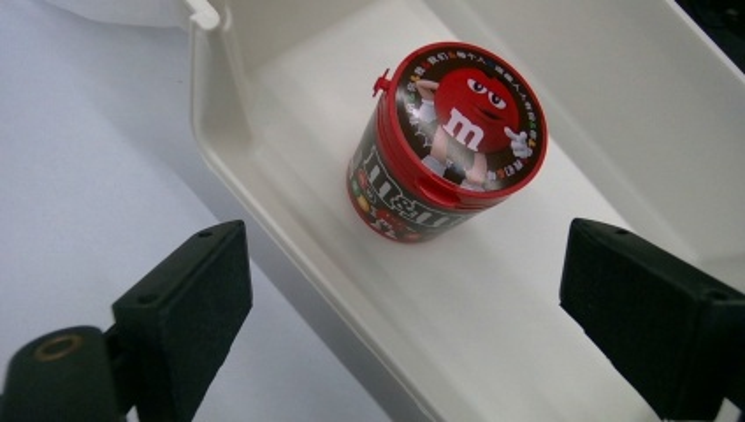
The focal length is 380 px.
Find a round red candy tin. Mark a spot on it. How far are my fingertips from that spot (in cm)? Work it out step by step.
Where the fingertips would meet: at (402, 233), depth ~ 11.2 cm
Round red candy tin: at (450, 152), depth ~ 13.2 cm
Ahead = object depth - fingertip depth = 13.2 - 11.2 = 2.0 cm
Right of the fingertips ~ 1.8 cm
Down from the fingertips ~ -2.7 cm
Straight-line distance = sqrt(ahead**2 + right**2 + down**2) = sqrt(2.0**2 + 1.8**2 + (-2.7)**2) = 3.8 cm
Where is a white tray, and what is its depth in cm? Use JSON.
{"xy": [445, 303], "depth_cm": 19.8}
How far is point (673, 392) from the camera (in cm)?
6.6
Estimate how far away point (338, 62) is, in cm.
22.1
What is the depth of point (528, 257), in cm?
21.9
